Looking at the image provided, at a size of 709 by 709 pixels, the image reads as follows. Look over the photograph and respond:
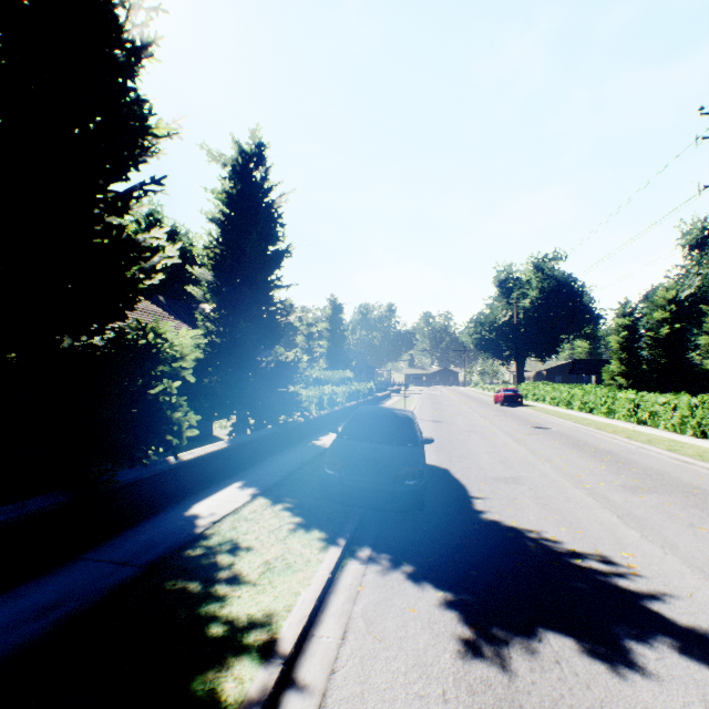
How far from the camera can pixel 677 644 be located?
10.6ft

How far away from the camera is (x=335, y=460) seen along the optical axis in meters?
6.29

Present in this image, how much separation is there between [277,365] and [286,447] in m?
2.72

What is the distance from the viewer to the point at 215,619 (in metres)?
3.32

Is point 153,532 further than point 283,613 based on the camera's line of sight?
Yes

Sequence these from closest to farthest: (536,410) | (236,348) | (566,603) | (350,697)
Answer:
(350,697) < (566,603) < (236,348) < (536,410)

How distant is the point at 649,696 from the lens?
2695 mm

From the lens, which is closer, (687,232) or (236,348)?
(236,348)

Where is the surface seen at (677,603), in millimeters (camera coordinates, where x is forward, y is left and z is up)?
(3838, -3496, -2693)

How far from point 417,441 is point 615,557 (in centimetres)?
340

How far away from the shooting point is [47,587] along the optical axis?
3.79 m

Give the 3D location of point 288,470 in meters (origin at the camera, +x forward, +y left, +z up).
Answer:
(8.70, 1.62, -2.84)

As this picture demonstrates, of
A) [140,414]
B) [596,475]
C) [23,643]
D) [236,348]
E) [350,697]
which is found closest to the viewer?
[350,697]

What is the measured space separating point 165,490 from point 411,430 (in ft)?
15.7

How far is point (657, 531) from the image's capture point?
5.68m

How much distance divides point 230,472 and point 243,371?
13.7ft

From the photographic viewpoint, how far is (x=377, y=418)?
25.5ft

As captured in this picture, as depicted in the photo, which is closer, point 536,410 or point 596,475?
point 596,475

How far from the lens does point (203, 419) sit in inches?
452

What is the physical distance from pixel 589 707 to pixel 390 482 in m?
3.48

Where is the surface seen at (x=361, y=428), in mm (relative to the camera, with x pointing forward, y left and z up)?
(7449, -151, -1548)

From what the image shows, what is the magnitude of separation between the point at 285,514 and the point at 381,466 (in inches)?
70.1

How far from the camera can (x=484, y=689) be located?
2742mm
